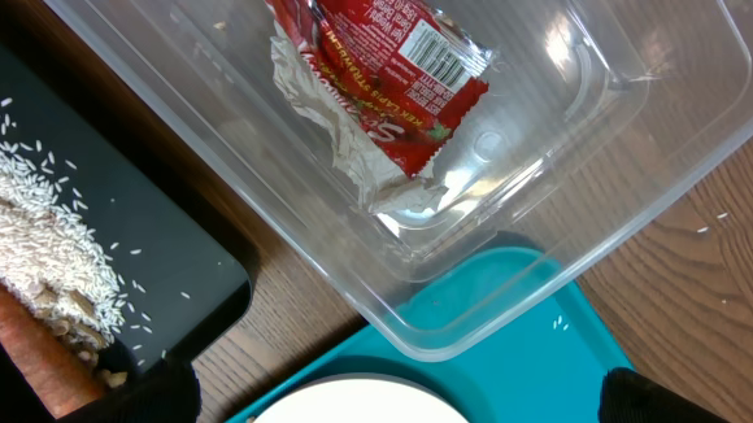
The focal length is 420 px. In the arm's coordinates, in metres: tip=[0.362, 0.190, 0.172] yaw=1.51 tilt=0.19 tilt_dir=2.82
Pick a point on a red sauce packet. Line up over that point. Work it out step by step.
Red sauce packet: pixel (388, 78)
Going straight down, the gripper lands at: (386, 212)
Error right in the picture ~ 0.000 m
Error up in the picture ~ 0.074 m
Picture right, in the arm's axes = (cos(yaw), sin(yaw)) = (cos(1.51), sin(1.51)) = (0.061, 0.998)
Picture up, in the arm's axes = (-sin(yaw), cos(yaw)) = (-0.998, 0.061)
Move = error right * picture right + error up * picture up = 0.000 * (0.061, 0.998) + 0.074 * (-0.998, 0.061) = (-0.074, 0.005) m
New position = tip + move = (0.362, 0.190) + (-0.074, 0.005) = (0.288, 0.195) m
Length of the move = sqrt((-0.074)**2 + 0.005**2) = 0.074 m
Lined up already (within 0.02 m)? 0.074 >= 0.02, so no
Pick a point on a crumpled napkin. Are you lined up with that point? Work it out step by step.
Crumpled napkin: pixel (325, 123)
Going straight down, the gripper lands at: (386, 212)
Error right in the picture ~ -0.032 m
Error up in the picture ~ 0.054 m
Picture right, in the arm's axes = (cos(yaw), sin(yaw)) = (cos(1.51), sin(1.51)) = (0.061, 0.998)
Picture up, in the arm's axes = (-sin(yaw), cos(yaw)) = (-0.998, 0.061)
Move = error right * picture right + error up * picture up = -0.032 * (0.061, 0.998) + 0.054 * (-0.998, 0.061) = (-0.056, -0.029) m
New position = tip + move = (0.362, 0.190) + (-0.056, -0.029) = (0.306, 0.161) m
Length of the move = sqrt((-0.056)**2 + (-0.029)**2) = 0.063 m
Lined up (within 0.02 m)? 0.063 >= 0.02, so no
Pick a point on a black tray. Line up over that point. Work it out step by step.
Black tray: pixel (181, 278)
Going straight down, the gripper lands at: (386, 212)
Error right in the picture ~ -0.134 m
Error up in the picture ~ -0.044 m
Picture right, in the arm's axes = (cos(yaw), sin(yaw)) = (cos(1.51), sin(1.51)) = (0.061, 0.998)
Picture up, in the arm's axes = (-sin(yaw), cos(yaw)) = (-0.998, 0.061)
Move = error right * picture right + error up * picture up = -0.134 * (0.061, 0.998) + (-0.044) * (-0.998, 0.061) = (0.036, -0.136) m
New position = tip + move = (0.362, 0.190) + (0.036, -0.136) = (0.398, 0.054) m
Length of the move = sqrt(0.036**2 + (-0.136)**2) = 0.141 m
Lined up already (within 0.02 m)? 0.141 >= 0.02, so no
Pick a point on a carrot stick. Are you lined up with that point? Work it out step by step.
Carrot stick: pixel (37, 370)
Going straight down, the gripper lands at: (386, 212)
Error right in the picture ~ -0.215 m
Error up in the picture ~ -0.094 m
Picture right, in the arm's axes = (cos(yaw), sin(yaw)) = (cos(1.51), sin(1.51)) = (0.061, 0.998)
Picture up, in the arm's axes = (-sin(yaw), cos(yaw)) = (-0.998, 0.061)
Move = error right * picture right + error up * picture up = -0.215 * (0.061, 0.998) + (-0.094) * (-0.998, 0.061) = (0.081, -0.220) m
New position = tip + move = (0.362, 0.190) + (0.081, -0.220) = (0.443, -0.030) m
Length of the move = sqrt(0.081**2 + (-0.220)**2) = 0.234 m
Lined up (within 0.02 m)? 0.234 >= 0.02, so no
